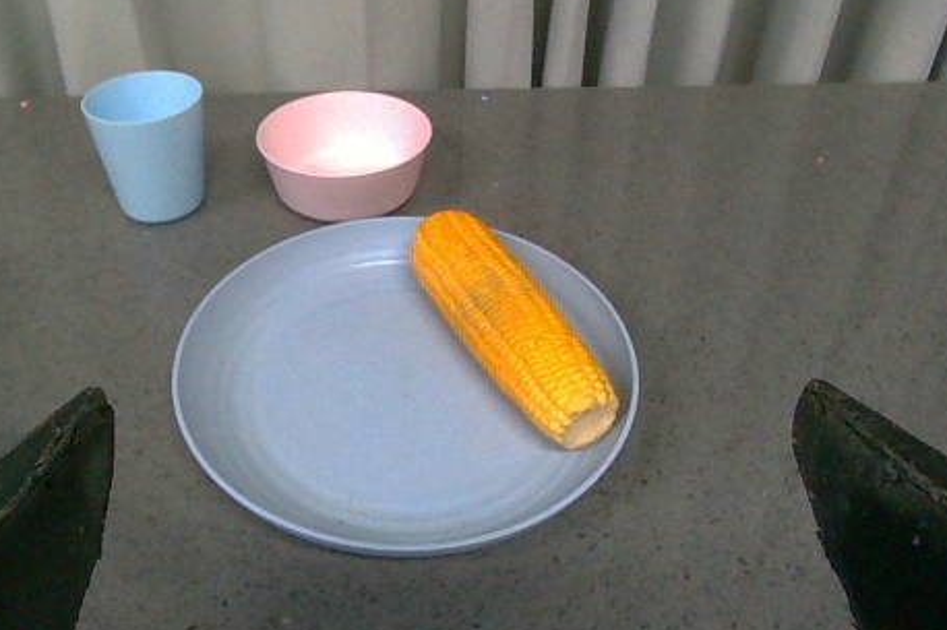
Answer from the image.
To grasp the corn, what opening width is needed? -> approximately 0.047 m
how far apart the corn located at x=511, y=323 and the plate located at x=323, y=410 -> approximately 0.102 m
